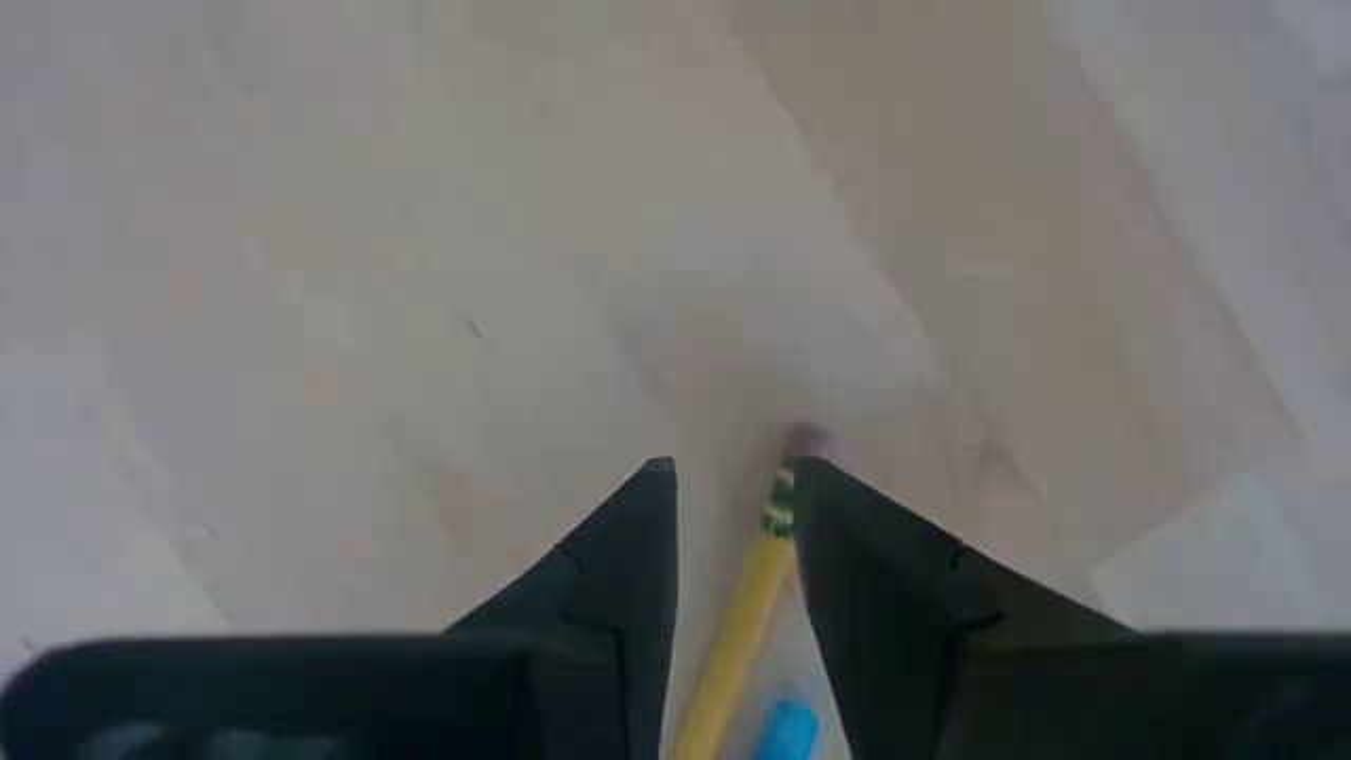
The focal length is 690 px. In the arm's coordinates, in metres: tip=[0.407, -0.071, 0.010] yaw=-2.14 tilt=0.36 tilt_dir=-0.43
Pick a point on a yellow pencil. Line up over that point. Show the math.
Yellow pencil: at (744, 602)
Going straight down, the gripper lands at: (739, 490)
Offset right in the picture ≈ 0.000 m
Offset up in the picture ≈ -0.019 m
Picture right, in the arm's axes = (cos(yaw), sin(yaw)) = (cos(-2.14), sin(-2.14)) = (-0.539, -0.842)
Picture up, in the arm's axes = (-sin(yaw), cos(yaw)) = (0.842, -0.539)
Move = offset right · picture right + offset up · picture up = 0.000 · (-0.539, -0.842) + (-0.019) · (0.842, -0.539) = (-0.016, 0.010) m
New position = tip + move = (0.407, -0.071) + (-0.016, 0.010) = (0.391, -0.061) m
Distance to move = √((-0.016)² + 0.010²) = 0.019 m
Lined up to begin with (within 0.02 m)? 0.019 < 0.02, so yes
